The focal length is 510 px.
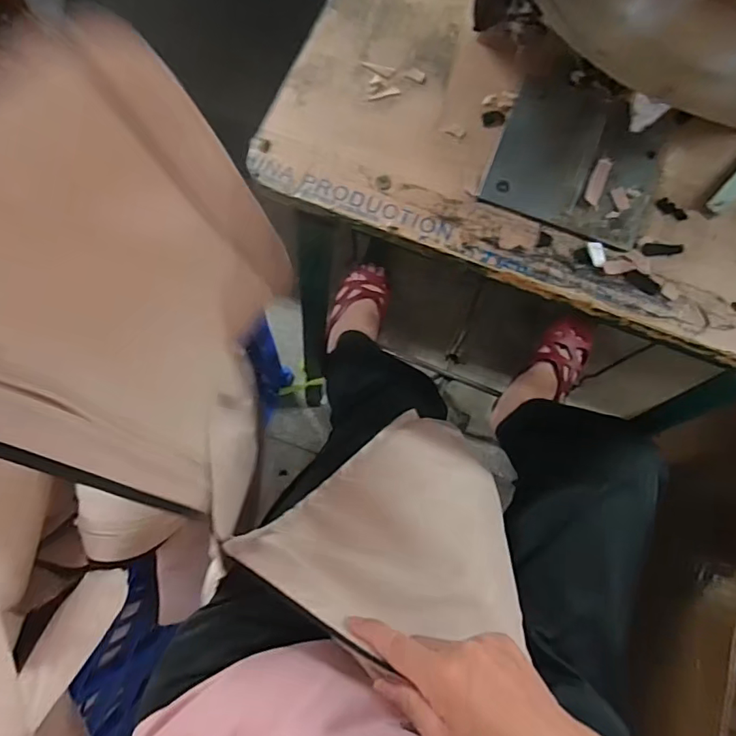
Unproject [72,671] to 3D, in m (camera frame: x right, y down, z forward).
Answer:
(-0.277, 0.284, 0.480)

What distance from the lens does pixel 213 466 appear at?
1.519 ft

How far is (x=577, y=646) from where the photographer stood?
444 millimetres

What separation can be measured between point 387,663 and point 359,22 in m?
0.486

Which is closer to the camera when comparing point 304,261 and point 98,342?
point 98,342

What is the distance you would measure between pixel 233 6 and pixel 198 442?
3.947 feet

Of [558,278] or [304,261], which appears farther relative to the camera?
[304,261]

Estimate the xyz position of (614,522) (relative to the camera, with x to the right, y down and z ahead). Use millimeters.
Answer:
(220, 138, 457)

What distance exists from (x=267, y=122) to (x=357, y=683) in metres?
0.427

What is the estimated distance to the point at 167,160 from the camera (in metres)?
0.331

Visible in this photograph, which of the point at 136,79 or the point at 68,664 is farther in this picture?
the point at 68,664

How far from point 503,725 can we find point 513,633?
0.469 feet

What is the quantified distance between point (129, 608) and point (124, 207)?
21.92 inches

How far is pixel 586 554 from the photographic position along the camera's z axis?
1.497 feet

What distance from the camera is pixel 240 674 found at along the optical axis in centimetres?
39.5

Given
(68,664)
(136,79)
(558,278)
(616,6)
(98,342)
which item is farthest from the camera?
(68,664)

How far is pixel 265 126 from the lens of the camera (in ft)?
1.305

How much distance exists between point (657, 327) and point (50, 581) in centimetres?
67.5

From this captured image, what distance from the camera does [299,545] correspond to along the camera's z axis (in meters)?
0.428

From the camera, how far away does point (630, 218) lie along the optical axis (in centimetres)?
38.3

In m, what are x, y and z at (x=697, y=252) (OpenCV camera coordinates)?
(0.242, -0.085, 0.377)

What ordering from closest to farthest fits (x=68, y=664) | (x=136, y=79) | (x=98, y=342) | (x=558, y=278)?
(x=136, y=79) < (x=558, y=278) < (x=98, y=342) < (x=68, y=664)

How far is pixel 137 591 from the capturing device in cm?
69.5
